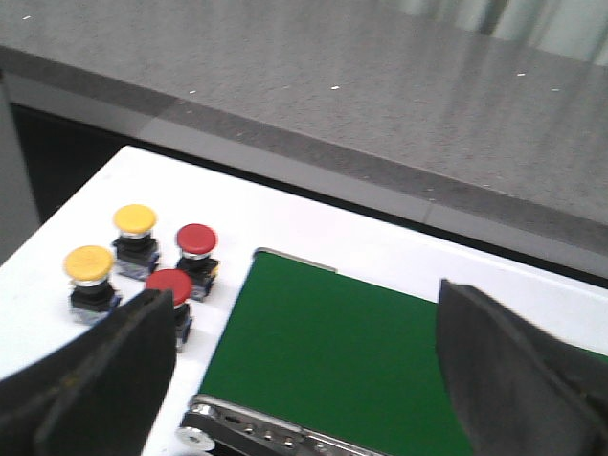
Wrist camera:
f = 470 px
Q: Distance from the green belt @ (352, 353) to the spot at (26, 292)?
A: 308 millimeters.
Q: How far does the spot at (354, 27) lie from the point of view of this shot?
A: 851 millimeters.
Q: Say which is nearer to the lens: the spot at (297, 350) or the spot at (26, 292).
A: The spot at (297, 350).
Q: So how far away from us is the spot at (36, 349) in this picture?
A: 410 millimeters.
